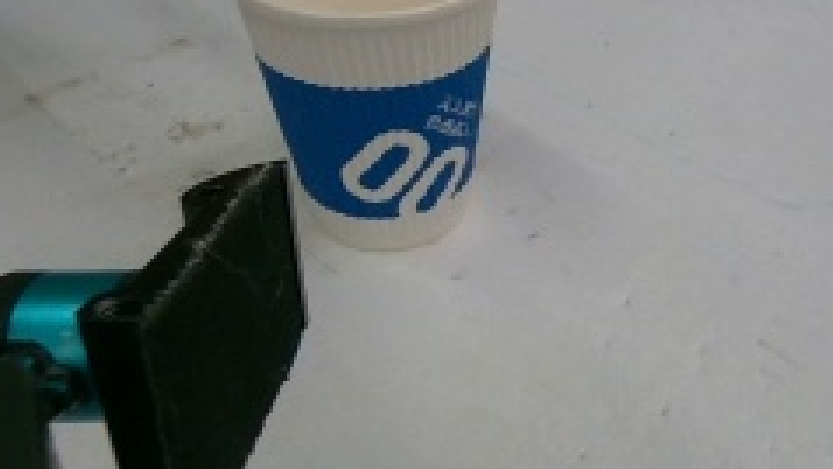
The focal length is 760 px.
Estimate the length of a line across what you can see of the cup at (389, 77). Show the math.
Actual size ≈ 6.3 cm
Opposite edges: (264, 77), (484, 77)
Apparent size = 484 - 264 = 220 px
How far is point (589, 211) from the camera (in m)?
0.279
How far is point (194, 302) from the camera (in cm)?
7.9
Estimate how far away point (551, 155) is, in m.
0.303
